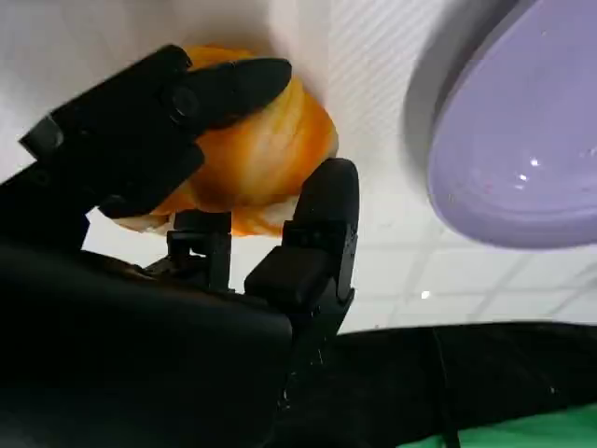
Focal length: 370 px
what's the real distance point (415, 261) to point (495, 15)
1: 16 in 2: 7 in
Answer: 2
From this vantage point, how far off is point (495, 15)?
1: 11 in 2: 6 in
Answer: 2
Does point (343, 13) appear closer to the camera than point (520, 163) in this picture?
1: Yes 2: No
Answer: 1
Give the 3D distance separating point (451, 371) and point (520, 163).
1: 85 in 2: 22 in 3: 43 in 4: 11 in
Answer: 2
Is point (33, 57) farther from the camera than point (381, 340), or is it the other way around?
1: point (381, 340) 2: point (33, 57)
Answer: 1
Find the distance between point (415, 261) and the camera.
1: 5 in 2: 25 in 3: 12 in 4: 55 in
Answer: 3
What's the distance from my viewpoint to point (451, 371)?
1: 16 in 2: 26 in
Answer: 2
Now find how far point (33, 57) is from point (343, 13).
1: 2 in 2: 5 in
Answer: 2
